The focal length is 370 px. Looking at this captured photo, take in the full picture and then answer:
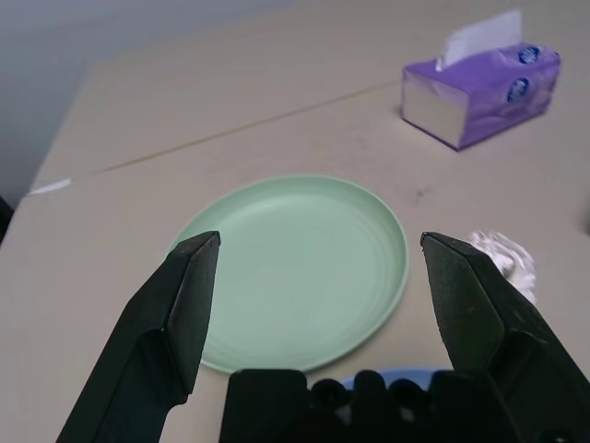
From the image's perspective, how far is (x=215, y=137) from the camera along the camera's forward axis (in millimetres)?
481

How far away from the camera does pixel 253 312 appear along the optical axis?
0.262m

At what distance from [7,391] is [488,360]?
315 mm

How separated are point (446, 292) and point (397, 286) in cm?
14.1

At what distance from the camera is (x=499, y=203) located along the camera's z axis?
301 mm

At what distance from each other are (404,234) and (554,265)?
103 millimetres

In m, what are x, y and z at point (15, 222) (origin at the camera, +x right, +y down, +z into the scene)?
(-0.330, 0.003, 0.422)

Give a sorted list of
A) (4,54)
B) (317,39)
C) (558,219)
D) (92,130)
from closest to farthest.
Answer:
(558,219), (92,130), (317,39), (4,54)

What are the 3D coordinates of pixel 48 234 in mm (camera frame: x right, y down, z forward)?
(-269, 16, 391)

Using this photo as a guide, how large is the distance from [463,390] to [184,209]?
34.8 centimetres

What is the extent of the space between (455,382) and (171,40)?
1.051 meters

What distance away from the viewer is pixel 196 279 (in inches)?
3.98

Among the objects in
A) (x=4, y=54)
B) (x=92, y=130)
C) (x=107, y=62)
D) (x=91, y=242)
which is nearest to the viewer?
(x=91, y=242)

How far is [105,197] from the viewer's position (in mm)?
424

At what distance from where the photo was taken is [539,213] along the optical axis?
28.4 centimetres

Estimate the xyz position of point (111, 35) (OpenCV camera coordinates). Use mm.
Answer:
(-648, -651, 1262)

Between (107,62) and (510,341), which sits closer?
(510,341)

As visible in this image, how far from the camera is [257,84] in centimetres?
58.9

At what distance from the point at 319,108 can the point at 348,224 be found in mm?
239

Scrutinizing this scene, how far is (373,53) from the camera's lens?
1.947 feet

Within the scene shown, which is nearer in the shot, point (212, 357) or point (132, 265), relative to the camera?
point (212, 357)

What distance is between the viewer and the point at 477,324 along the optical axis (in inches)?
3.50

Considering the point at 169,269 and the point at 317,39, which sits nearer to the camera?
the point at 169,269
